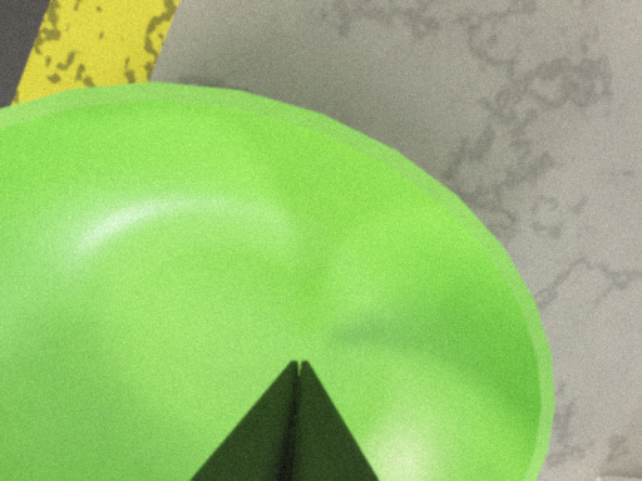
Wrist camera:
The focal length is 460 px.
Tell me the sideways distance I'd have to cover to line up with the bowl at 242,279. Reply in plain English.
1.7cm to the left to line up with the bowl at 242,279.

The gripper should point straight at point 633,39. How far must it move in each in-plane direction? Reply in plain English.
Shift 8.2cm to the right and 8.9cm up.

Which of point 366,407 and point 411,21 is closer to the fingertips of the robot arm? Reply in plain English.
point 366,407

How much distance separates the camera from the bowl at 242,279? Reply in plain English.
It's about 13.6cm away.

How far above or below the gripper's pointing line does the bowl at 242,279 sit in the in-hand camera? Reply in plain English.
The bowl at 242,279 is 2.5cm up.

